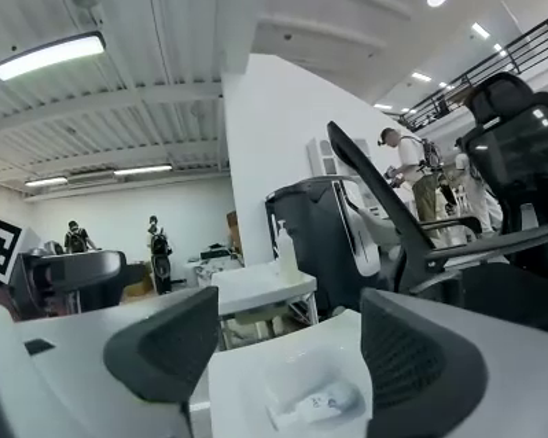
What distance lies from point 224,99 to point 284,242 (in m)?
1.60

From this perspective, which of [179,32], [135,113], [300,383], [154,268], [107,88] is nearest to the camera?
[300,383]

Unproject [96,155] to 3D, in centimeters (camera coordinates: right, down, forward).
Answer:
(-348.3, -111.8, 329.2)

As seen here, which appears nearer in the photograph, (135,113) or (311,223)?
(311,223)

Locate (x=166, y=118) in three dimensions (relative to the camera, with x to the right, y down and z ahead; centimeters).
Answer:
(-167.4, -149.4, 279.9)

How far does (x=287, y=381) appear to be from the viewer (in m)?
0.35

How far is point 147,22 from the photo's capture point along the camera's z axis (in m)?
1.16

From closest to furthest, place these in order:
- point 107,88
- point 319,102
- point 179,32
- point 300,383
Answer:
point 300,383
point 179,32
point 107,88
point 319,102

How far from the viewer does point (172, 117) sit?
2781 millimetres

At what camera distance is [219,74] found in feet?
6.79

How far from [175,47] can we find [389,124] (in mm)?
3747

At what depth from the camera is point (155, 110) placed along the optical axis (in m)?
2.52

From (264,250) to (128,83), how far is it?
2347 mm

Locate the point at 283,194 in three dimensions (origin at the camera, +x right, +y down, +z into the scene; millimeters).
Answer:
(70, -182, 1524)

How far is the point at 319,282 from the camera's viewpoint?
1.35m

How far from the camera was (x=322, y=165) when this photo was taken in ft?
8.80

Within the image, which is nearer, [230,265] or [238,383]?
[238,383]

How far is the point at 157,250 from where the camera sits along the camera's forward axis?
13.131ft

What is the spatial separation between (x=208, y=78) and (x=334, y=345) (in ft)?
8.97

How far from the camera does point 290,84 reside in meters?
2.92

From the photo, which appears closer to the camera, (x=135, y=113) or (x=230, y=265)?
(x=230, y=265)

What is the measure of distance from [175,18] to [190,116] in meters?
1.72

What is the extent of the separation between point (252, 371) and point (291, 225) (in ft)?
3.85
